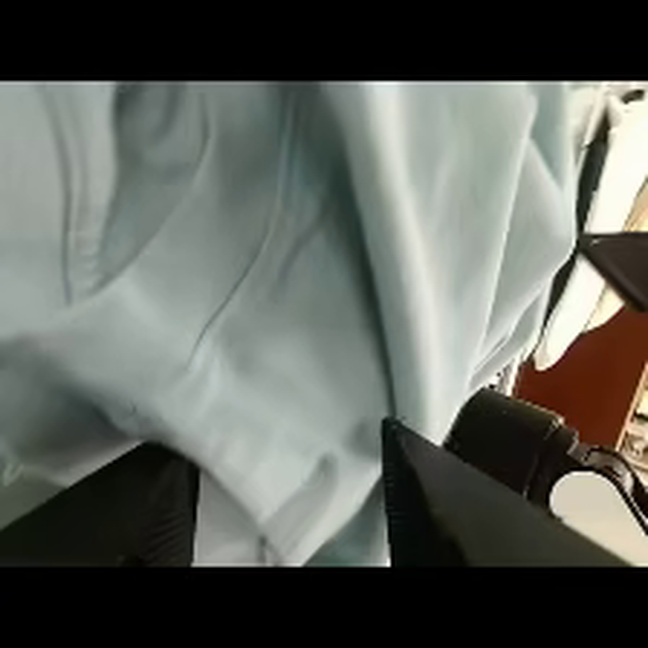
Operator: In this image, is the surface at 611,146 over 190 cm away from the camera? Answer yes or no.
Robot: No
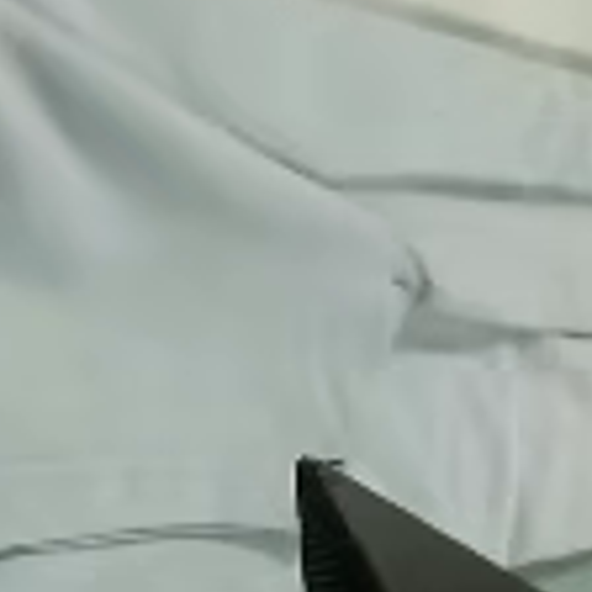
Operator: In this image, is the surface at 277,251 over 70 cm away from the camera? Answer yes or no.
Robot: No
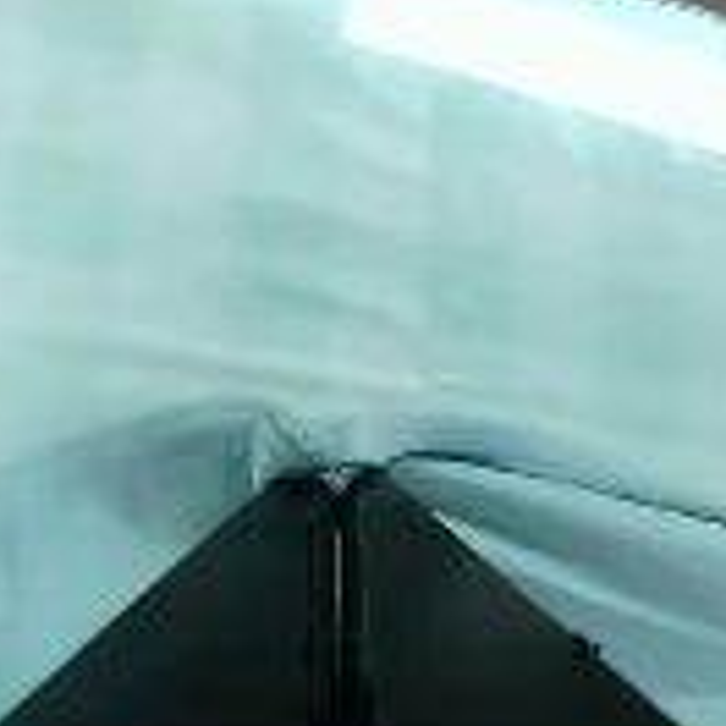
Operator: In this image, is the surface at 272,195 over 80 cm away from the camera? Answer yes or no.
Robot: No
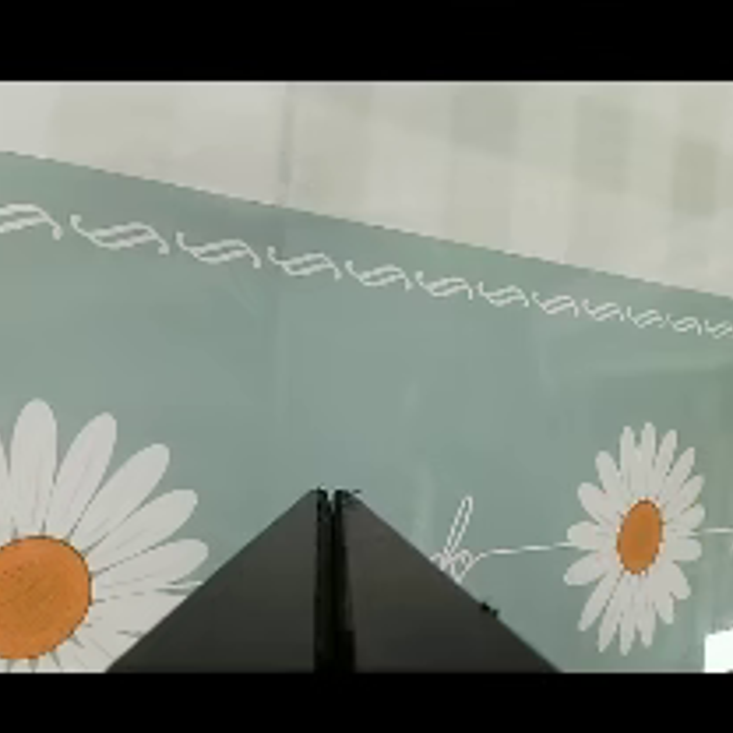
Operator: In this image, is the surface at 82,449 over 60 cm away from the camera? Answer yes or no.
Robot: No
